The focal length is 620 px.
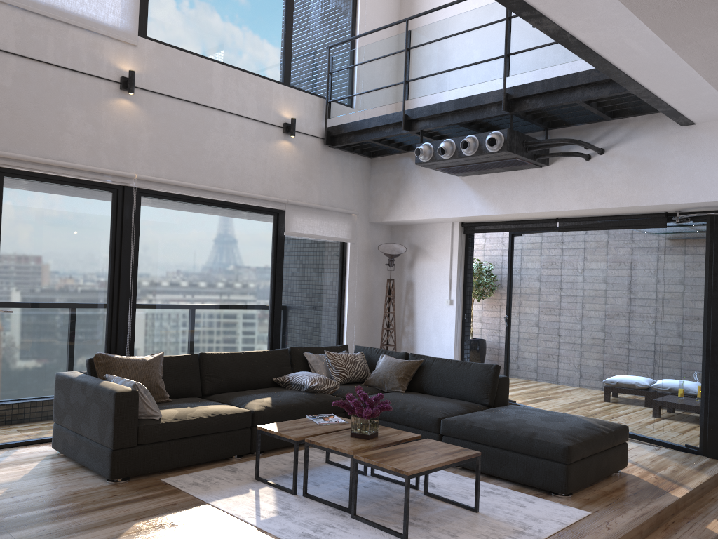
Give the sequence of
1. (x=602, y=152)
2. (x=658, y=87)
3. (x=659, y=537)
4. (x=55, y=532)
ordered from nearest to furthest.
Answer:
(x=55, y=532) < (x=659, y=537) < (x=658, y=87) < (x=602, y=152)

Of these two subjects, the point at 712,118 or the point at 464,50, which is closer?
the point at 712,118

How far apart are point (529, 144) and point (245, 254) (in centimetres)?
284

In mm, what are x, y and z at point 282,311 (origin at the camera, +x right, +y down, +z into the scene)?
(-796, 333, 6443)

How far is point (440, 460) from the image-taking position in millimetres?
3420

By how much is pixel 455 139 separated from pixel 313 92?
1891mm

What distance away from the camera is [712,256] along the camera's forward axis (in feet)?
17.1

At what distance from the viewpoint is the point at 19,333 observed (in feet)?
15.2

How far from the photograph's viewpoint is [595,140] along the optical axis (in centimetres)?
539

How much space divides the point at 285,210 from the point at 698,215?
148 inches

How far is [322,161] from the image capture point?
22.0 ft

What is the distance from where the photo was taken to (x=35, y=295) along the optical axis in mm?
4718

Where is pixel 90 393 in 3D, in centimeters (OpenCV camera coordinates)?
(-177, 75, 409)

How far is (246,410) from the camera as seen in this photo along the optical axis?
4564 mm

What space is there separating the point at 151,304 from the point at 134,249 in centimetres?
51

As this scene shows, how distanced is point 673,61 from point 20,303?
185 inches

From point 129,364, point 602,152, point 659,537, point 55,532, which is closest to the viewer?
point 55,532

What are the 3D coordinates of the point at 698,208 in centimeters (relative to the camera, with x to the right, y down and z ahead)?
(280, -58, 513)

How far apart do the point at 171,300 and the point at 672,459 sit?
4428mm

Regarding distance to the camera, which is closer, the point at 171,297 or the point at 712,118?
the point at 712,118

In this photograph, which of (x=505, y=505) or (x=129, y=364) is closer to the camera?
(x=505, y=505)

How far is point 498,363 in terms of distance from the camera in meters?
10.0

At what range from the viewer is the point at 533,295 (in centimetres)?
700
